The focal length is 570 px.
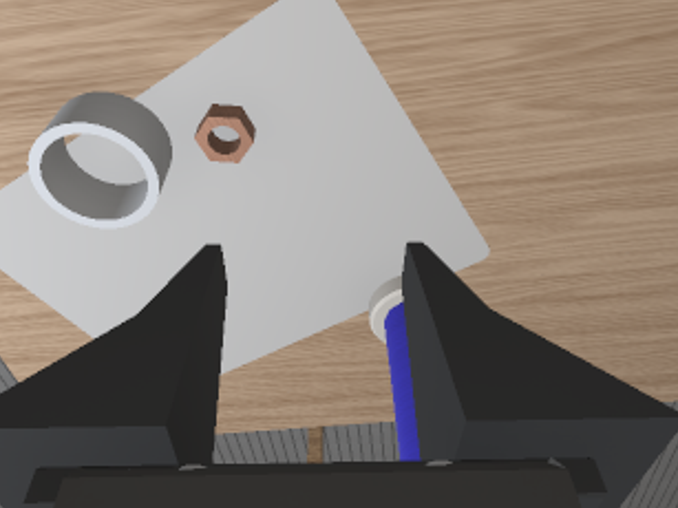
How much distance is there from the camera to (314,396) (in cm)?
66.9

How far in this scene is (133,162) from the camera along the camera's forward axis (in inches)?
17.75

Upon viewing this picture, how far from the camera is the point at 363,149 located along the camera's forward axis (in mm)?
450

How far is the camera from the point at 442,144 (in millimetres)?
450

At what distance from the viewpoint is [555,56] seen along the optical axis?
0.404 m

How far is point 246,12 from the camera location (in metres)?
0.375

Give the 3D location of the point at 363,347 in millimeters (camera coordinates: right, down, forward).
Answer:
(25, 98, 614)

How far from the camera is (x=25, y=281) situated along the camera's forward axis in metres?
0.535

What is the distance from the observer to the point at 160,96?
0.413 meters
